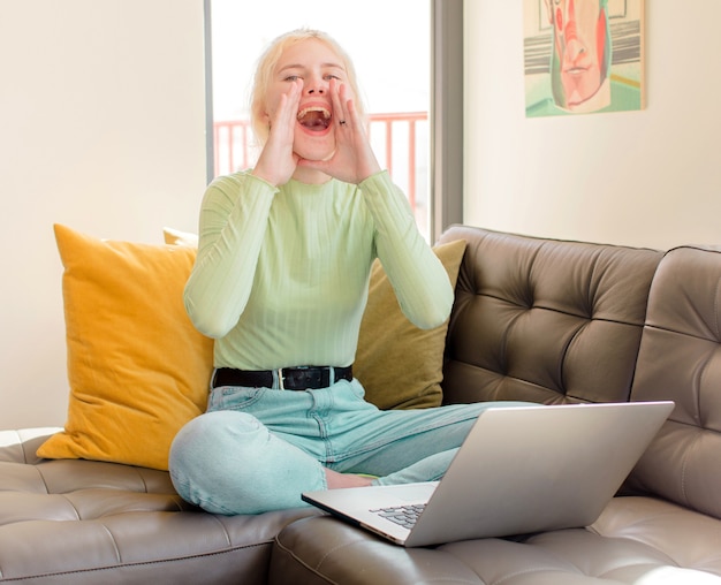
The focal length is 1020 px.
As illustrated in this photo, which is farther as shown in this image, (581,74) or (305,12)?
(305,12)

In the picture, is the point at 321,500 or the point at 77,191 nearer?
the point at 321,500

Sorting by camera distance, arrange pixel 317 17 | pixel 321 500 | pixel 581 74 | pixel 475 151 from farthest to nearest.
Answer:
pixel 317 17
pixel 475 151
pixel 581 74
pixel 321 500

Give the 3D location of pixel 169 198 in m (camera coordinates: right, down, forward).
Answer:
(-0.54, -0.27, 2.87)

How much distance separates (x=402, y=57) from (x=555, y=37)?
218 centimetres

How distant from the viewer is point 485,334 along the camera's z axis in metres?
2.24

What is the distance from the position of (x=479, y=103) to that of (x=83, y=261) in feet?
4.87

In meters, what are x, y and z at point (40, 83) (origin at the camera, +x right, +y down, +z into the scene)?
(-0.83, -0.54, 2.63)

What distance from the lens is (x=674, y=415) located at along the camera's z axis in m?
1.79

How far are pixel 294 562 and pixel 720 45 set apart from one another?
1.46 meters

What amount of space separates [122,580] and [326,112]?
0.95 meters

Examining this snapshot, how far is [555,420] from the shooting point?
1427 millimetres

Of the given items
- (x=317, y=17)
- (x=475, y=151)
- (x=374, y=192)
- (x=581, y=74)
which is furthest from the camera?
(x=317, y=17)

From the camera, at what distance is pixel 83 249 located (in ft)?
6.97

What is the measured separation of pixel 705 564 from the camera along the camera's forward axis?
4.88 ft

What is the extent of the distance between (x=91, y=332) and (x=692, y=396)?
118 cm

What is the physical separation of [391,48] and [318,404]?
3.20m

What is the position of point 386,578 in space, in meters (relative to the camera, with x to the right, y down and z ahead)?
(0.03, 0.38, 1.34)

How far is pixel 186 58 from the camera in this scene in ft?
9.35

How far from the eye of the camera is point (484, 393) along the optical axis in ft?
7.23

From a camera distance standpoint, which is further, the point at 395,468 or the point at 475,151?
the point at 475,151

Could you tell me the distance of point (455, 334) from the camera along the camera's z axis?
2330mm

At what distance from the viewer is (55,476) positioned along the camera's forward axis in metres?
1.92
